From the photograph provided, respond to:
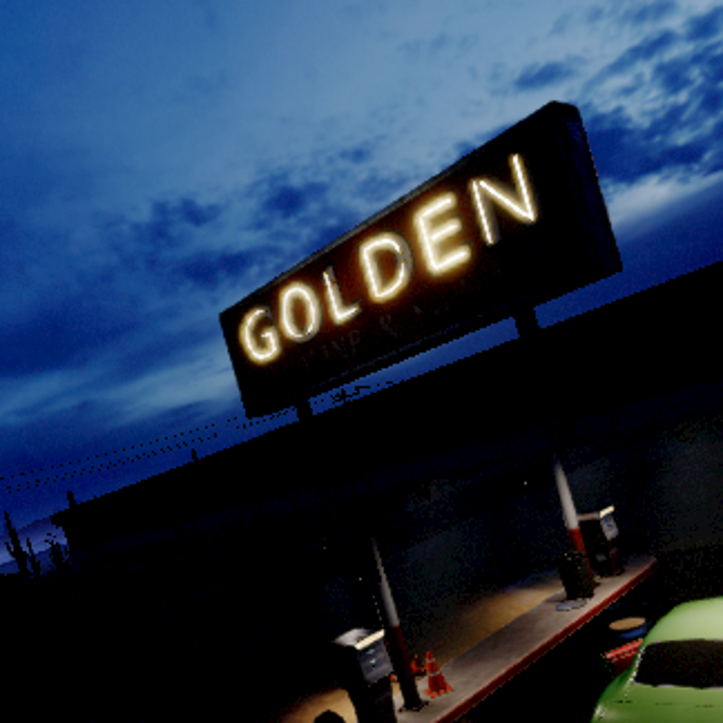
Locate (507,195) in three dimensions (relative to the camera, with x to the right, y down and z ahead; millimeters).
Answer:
(1370, -1538, 7270)

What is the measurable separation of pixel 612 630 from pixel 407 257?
8.80 meters

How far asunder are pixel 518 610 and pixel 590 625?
2597 millimetres

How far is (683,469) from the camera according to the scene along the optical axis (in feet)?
94.5

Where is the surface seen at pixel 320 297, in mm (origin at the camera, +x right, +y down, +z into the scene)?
(-522, -761, 9061)

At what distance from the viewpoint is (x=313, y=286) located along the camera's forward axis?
9.12 m

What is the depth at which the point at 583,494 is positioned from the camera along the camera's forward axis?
29176 millimetres

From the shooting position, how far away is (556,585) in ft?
56.8

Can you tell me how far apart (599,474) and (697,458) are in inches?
182

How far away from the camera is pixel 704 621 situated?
803 centimetres

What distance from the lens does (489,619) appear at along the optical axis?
15726 millimetres

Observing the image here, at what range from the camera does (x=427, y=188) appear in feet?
25.7

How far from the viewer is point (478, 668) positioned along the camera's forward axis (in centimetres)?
1207

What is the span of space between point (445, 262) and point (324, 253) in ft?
5.81

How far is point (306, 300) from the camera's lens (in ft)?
30.3

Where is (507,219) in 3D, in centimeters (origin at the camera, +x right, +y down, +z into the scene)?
(138, -132, 729)
